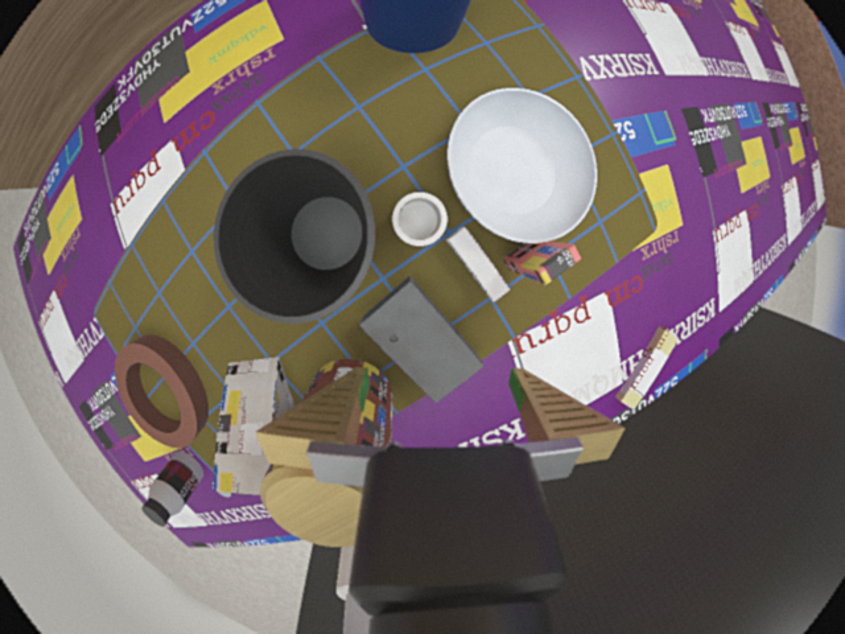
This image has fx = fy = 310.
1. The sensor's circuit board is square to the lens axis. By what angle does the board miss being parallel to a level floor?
17 deg
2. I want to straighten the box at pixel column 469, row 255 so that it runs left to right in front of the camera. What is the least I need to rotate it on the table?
52 deg
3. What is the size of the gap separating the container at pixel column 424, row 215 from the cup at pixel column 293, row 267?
1.5 cm
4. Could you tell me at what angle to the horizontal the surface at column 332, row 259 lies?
1 deg
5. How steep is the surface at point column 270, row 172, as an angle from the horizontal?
81 deg
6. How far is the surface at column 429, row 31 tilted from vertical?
2 deg
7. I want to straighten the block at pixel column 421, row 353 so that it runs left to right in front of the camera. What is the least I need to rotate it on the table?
50 deg
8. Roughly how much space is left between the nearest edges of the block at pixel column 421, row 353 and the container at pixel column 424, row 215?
2.3 cm
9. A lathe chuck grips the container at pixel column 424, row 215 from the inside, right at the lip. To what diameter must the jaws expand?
2.6 cm
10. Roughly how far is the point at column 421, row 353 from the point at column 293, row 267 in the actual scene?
10.3 cm
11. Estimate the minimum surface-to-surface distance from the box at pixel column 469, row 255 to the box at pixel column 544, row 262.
1.0 cm
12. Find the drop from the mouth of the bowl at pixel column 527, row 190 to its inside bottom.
2.7 cm
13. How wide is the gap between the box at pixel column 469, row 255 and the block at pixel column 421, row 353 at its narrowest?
3.4 cm
